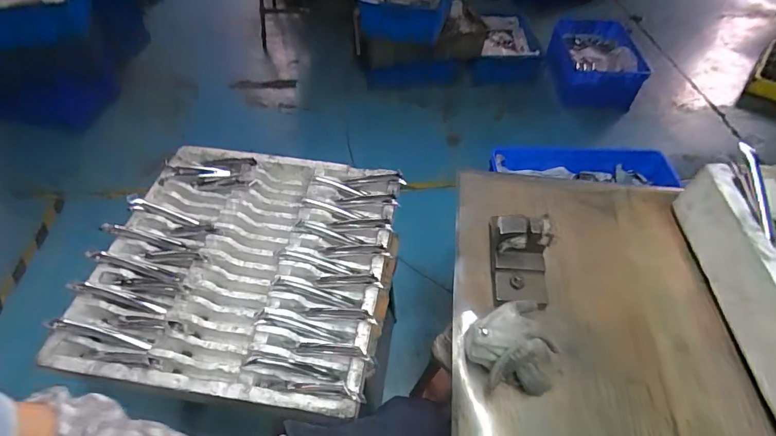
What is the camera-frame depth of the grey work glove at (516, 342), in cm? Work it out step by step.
Edge pixels: (526, 300), (527, 394)
Physical size parallel to the image plane ~ 10.1 cm
Apparent size = sqrt((527 - 526)**2 + (394 - 300)**2) = 94 px
Focal length ~ 410 px
Distance from the camera = focal length * physical size / apparent size = 410 * 10.1 / 94 = 44.1 cm
